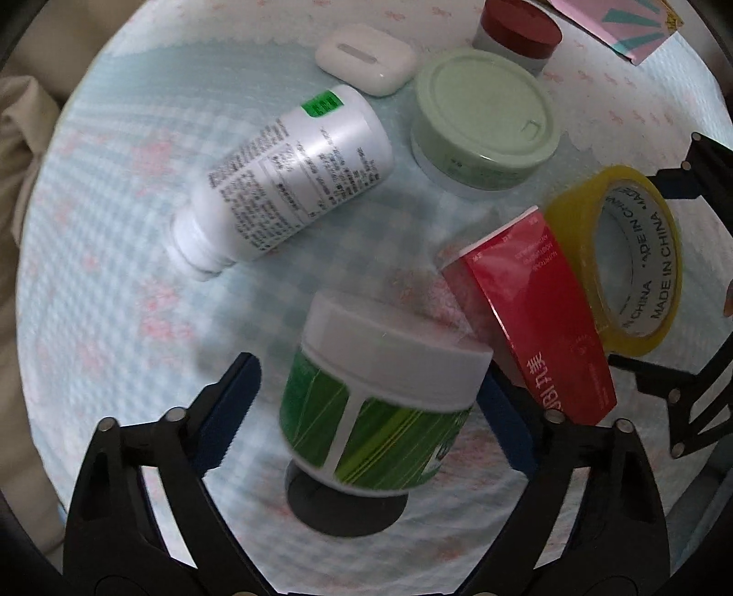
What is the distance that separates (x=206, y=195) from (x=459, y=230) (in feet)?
0.375

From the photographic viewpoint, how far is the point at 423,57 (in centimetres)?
12.6

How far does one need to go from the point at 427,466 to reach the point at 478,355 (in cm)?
4.1

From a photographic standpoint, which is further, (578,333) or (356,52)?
(356,52)

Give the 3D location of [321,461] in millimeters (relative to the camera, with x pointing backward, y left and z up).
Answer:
(-75, 14, -55)

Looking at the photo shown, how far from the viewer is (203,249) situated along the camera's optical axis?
0.356 feet

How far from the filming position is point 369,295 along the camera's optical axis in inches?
5.11

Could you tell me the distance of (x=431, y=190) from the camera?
128 millimetres

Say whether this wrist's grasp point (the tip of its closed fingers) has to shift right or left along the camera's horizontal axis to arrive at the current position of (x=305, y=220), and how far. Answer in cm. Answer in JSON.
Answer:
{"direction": "left", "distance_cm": 2.6}

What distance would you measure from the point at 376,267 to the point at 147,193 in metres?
0.156

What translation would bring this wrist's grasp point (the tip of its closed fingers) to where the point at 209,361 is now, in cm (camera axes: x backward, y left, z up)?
(-0.2, 8.6, -0.7)

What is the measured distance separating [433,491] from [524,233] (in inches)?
5.65

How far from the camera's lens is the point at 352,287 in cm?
13.0

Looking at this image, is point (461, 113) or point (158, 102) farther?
point (158, 102)

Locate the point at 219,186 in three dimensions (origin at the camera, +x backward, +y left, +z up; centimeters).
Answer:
(-9.7, 5.9, 4.0)

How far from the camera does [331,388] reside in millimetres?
74

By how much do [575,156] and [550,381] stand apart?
13.2 centimetres

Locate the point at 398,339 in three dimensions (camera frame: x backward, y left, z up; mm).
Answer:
(-71, -8, -14)

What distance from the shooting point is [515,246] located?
0.309ft

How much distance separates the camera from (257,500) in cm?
13.1

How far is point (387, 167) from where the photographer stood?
109mm

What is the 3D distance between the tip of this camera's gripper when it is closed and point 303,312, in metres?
0.037

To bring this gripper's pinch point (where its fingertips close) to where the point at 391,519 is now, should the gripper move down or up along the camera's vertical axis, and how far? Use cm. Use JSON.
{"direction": "down", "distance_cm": 5.8}

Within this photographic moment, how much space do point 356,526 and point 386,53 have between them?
0.761 ft

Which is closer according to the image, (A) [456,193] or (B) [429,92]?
(B) [429,92]
